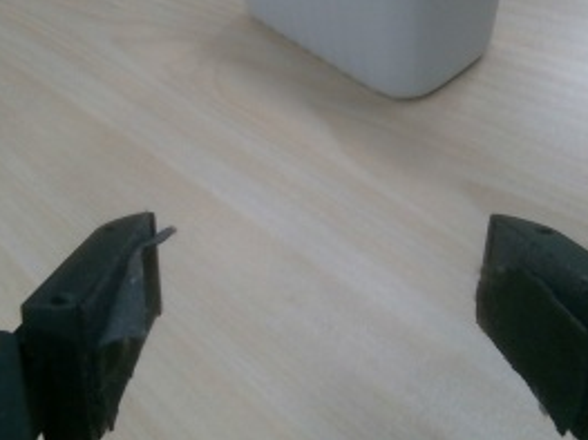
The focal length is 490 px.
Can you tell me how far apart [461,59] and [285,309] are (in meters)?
0.147

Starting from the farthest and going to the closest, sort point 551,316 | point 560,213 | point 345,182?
point 345,182
point 560,213
point 551,316

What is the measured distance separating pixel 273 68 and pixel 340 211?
10.6cm

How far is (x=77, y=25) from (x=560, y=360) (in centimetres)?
35.5

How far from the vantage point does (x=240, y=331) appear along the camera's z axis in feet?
0.610

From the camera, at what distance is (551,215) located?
19.4cm

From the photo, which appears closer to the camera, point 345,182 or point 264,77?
point 345,182

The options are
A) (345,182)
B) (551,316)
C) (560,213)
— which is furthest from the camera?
(345,182)

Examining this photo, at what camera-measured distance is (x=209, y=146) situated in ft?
0.801

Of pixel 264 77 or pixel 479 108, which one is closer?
pixel 479 108

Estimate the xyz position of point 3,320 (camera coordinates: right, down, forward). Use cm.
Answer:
(-12.5, 4.3, 20.4)

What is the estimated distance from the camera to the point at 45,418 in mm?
68

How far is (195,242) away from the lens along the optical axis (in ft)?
0.696

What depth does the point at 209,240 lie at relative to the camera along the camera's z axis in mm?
212

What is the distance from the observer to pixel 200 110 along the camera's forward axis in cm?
26.0

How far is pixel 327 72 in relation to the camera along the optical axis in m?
0.261

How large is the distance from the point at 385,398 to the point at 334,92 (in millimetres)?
153

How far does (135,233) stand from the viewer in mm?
89

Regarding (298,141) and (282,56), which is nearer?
(298,141)

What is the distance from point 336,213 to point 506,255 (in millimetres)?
119

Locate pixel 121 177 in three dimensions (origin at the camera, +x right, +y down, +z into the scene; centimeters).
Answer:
(-8.7, -2.1, 24.1)

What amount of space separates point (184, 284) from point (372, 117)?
12.0 centimetres

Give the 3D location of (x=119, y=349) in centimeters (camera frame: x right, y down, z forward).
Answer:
(-2.8, 2.1, 7.8)
